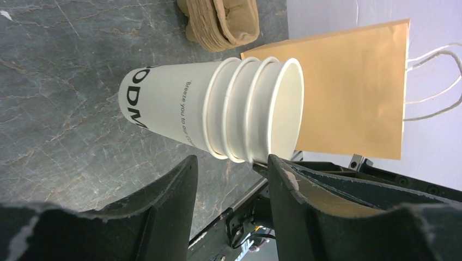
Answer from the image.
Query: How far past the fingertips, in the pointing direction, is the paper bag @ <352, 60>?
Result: About 23.1 cm.
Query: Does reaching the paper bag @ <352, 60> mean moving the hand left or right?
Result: Pretty sure it's right.
